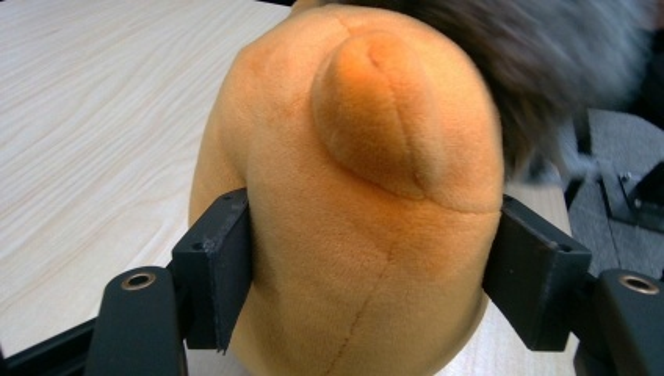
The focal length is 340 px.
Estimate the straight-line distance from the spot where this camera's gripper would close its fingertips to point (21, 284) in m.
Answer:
0.173

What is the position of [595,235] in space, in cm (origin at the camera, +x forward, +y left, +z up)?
(105.2, -82.3, -14.8)

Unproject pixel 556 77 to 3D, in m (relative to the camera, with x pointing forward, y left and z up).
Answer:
(0.080, -0.053, 0.026)

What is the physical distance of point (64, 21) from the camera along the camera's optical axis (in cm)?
36.6

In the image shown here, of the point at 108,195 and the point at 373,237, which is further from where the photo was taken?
the point at 108,195

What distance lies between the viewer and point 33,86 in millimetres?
278

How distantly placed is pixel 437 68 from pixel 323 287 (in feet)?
0.166

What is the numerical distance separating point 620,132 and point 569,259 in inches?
72.08

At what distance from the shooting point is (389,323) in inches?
2.81

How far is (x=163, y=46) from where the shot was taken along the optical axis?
1.110ft

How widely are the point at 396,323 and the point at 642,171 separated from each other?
65.42 inches

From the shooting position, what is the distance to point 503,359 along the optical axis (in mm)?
152

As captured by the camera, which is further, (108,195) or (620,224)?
(620,224)

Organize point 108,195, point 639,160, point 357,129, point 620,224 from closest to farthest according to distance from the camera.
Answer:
1. point 357,129
2. point 108,195
3. point 620,224
4. point 639,160

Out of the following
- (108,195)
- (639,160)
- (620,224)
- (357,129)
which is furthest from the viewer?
(639,160)

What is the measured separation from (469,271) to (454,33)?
0.179ft

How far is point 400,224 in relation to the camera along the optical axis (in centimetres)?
6.8

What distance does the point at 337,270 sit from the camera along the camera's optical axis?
70mm

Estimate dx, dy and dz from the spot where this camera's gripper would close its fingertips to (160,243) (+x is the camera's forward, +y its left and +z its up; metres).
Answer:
(0.070, 0.103, -0.023)

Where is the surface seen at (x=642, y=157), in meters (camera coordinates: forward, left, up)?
(1.327, -1.222, 0.122)

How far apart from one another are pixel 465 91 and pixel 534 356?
0.144m

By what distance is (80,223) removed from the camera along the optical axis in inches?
7.49

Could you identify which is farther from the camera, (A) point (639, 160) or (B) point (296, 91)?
(A) point (639, 160)

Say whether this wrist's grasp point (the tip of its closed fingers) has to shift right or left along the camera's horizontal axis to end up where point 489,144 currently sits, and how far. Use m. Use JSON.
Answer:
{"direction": "right", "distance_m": 0.023}

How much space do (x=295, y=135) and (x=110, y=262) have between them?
0.157m

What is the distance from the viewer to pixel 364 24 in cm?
7.6

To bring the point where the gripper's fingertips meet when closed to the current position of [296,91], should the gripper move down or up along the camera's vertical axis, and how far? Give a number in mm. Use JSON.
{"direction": "up", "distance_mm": 28}
